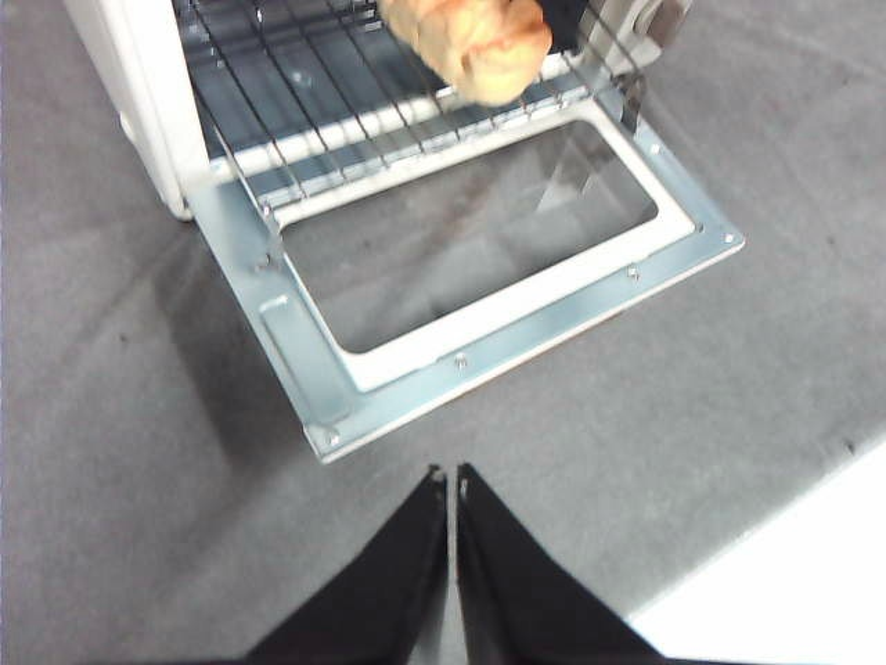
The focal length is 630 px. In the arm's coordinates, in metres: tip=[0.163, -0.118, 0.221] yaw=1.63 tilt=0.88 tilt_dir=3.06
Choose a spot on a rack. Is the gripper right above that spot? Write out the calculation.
Rack: at (287, 100)
Spot straight below the gripper: (388, 592)
Error right in the picture ≈ -0.075 m
Error up in the picture ≈ 0.262 m
Picture right, in the arm's axes = (cos(yaw), sin(yaw)) = (cos(1.63), sin(1.63)) = (-0.059, 0.998)
Picture up, in the arm's axes = (-sin(yaw), cos(yaw)) = (-0.998, -0.059)
Move = error right * picture right + error up * picture up = -0.075 * (-0.059, 0.998) + 0.262 * (-0.998, -0.059) = (-0.257, -0.090) m
Target = tip + move = (0.163, -0.118) + (-0.257, -0.090) = (-0.094, -0.208) m
Distance to move = sqrt((-0.257)^2 + (-0.090)^2) = 0.272 m
Lined up (within 0.02 m)? 0.272 >= 0.02, so no
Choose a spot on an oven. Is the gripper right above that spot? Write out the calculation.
Oven: at (410, 238)
Spot straight below the gripper: (388, 592)
Error right in the picture ≈ 0.004 m
Error up in the picture ≈ 0.208 m
Picture right, in the arm's axes = (cos(yaw), sin(yaw)) = (cos(1.63), sin(1.63)) = (-0.059, 0.998)
Picture up, in the arm's axes = (-sin(yaw), cos(yaw)) = (-0.998, -0.059)
Move = error right * picture right + error up * picture up = 0.004 * (-0.059, 0.998) + 0.208 * (-0.998, -0.059) = (-0.208, -0.008) m
Target = tip + move = (0.163, -0.118) + (-0.208, -0.008) = (-0.045, -0.126) m
Distance to move = sqrt((-0.208)^2 + (-0.008)^2) = 0.208 m
Lined up (within 0.02 m)? 0.208 >= 0.02, so no
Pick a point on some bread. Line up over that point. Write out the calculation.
Bread: at (487, 47)
Spot straight below the gripper: (388, 592)
Error right in the picture ≈ 0.032 m
Error up in the picture ≈ 0.243 m
Picture right, in the arm's axes = (cos(yaw), sin(yaw)) = (cos(1.63), sin(1.63)) = (-0.059, 0.998)
Picture up, in the arm's axes = (-sin(yaw), cos(yaw)) = (-0.998, -0.059)
Move = error right * picture right + error up * picture up = 0.032 * (-0.059, 0.998) + 0.243 * (-0.998, -0.059) = (-0.244, 0.018) m
Target = tip + move = (0.163, -0.118) + (-0.244, 0.018) = (-0.081, -0.100) m
Distance to move = sqrt((-0.244)^2 + 0.018^2) = 0.245 m
Lined up before the move (within 0.02 m)? 0.245 >= 0.02, so no
